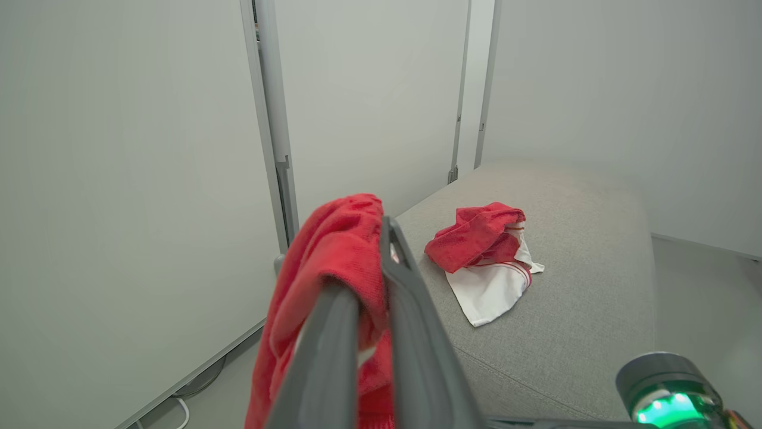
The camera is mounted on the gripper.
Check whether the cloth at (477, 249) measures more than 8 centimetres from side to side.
Yes
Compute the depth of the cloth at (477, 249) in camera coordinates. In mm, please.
434 millimetres
